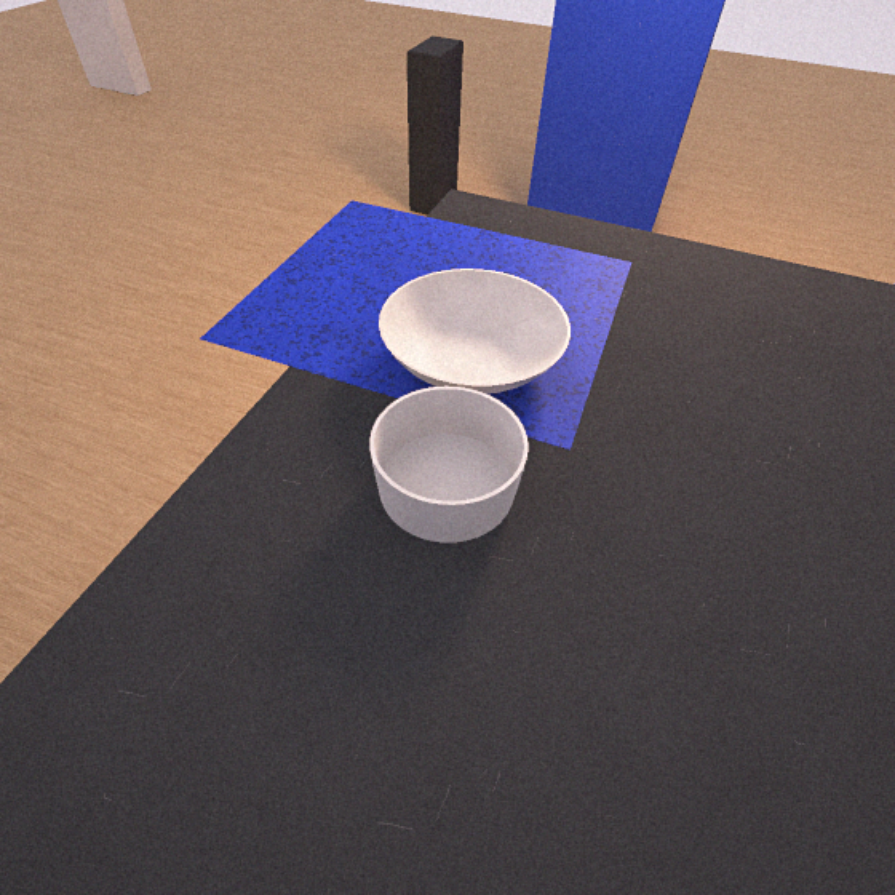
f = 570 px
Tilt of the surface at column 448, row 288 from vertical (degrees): 34
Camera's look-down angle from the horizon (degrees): 49
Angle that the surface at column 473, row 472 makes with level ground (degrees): 0
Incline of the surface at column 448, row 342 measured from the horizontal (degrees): 1
